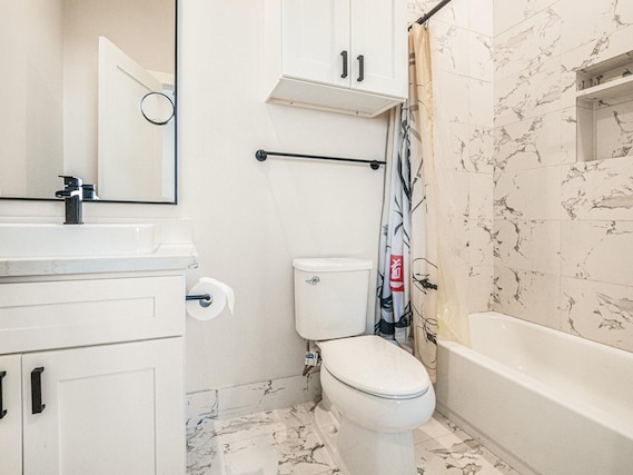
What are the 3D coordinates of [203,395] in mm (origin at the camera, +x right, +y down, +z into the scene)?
(-528, 739, 1622)

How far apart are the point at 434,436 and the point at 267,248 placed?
1.18m

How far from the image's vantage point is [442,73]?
1.96 meters

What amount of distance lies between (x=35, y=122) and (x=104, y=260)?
0.85 meters

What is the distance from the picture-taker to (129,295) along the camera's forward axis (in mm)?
931

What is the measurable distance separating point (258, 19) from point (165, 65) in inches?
19.7

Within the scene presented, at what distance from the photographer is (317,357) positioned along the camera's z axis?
1.64 m

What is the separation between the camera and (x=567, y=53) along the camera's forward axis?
1.70 metres

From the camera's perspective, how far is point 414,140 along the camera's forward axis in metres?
1.71

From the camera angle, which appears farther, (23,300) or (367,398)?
(367,398)

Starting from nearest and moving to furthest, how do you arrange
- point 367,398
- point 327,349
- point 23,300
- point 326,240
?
point 23,300
point 367,398
point 327,349
point 326,240

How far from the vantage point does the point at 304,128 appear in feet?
5.72

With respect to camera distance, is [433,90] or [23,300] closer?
[23,300]

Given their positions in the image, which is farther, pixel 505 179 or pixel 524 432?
pixel 505 179

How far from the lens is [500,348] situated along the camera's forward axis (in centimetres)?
198

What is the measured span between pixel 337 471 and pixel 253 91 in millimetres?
1691

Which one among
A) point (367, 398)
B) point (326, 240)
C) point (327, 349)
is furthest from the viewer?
point (326, 240)

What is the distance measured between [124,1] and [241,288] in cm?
131

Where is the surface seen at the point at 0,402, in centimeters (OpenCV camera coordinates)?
(-73, 38, 83)

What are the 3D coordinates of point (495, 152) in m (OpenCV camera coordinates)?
(1.13, -0.53, 2.11)

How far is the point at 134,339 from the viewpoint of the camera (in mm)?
938

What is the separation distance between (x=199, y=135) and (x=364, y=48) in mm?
835

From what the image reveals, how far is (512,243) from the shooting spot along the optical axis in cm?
202
